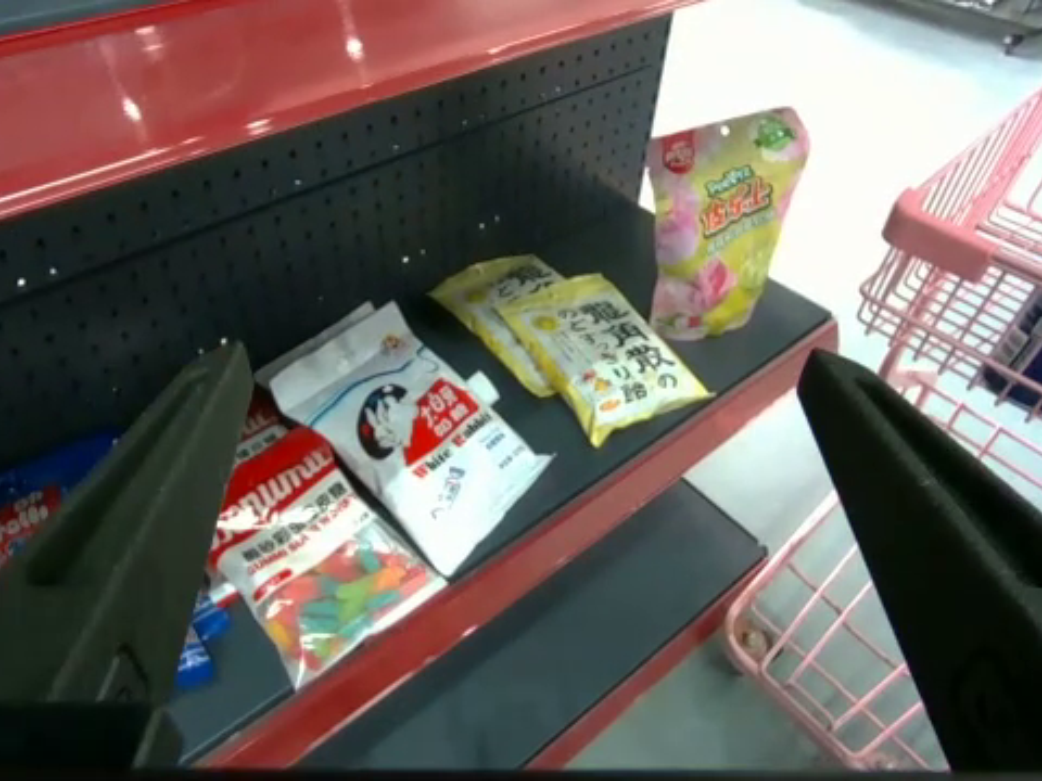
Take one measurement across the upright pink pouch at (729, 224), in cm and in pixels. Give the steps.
True size ≈ 19.9 cm
Opposite edges: (727, 119), (733, 330)
Apparent size = √((733 - 727)² + (330 - 119)²) = 211 px
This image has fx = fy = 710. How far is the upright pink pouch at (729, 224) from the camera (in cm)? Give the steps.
Distance from the camera = focal length · true size / apparent size = 710 · 19.9 / 211 = 67.0 cm
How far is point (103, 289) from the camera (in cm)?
53.7
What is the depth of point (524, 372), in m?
0.660
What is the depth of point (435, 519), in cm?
53.9
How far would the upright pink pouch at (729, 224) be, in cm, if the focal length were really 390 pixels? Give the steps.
Distance from the camera = focal length · true size / apparent size = 390 · 19.9 / 211 = 36.8 cm
